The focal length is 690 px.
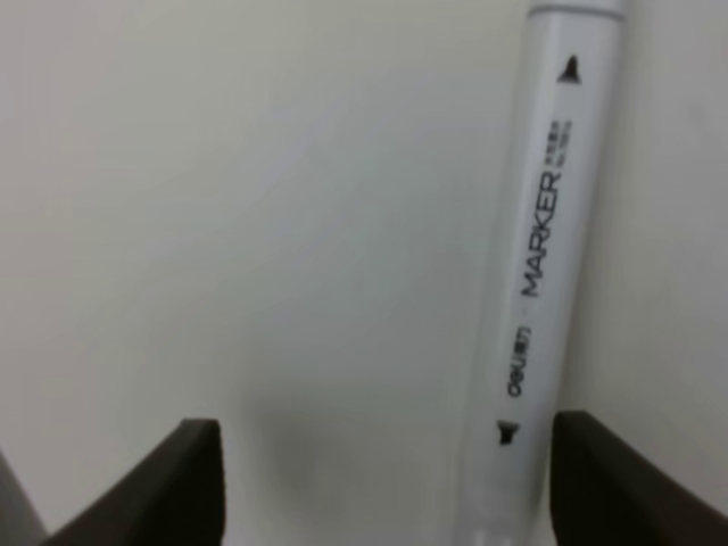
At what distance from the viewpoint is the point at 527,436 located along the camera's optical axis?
13.0 centimetres

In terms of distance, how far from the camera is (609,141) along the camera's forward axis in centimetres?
13.5

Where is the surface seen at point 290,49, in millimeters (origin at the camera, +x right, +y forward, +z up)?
(-15, 135, 44)

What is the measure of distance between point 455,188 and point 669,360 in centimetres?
5.6

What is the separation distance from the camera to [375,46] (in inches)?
5.28

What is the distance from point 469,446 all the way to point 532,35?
7.8 cm

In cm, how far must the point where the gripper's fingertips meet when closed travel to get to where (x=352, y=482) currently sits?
3.3

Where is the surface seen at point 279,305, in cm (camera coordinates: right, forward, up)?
(-1.8, 14.3, -0.6)

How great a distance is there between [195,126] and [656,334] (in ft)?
0.333

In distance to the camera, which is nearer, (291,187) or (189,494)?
(189,494)

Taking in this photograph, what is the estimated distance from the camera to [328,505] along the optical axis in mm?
150

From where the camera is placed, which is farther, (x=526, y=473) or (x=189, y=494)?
(x=526, y=473)

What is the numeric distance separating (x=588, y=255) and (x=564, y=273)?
0.048ft

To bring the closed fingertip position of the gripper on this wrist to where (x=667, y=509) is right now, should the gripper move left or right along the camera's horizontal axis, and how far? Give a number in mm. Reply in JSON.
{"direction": "right", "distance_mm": 34}

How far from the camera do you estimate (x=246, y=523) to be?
15.2cm

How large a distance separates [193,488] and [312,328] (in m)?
0.049

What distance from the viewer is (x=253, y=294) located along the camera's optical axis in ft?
0.470

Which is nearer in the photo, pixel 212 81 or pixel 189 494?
pixel 189 494

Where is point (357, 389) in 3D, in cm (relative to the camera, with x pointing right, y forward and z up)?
(-0.2, 14.6, -2.4)

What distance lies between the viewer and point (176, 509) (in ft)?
0.312

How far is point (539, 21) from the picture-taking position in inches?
4.89

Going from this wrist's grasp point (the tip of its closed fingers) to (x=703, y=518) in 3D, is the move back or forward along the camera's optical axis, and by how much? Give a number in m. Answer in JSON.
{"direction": "back", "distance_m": 0.038}

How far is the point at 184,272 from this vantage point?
143 mm

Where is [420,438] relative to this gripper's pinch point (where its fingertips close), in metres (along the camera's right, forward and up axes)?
(0.009, 0.027, -0.005)

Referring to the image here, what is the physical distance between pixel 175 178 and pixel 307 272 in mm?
32
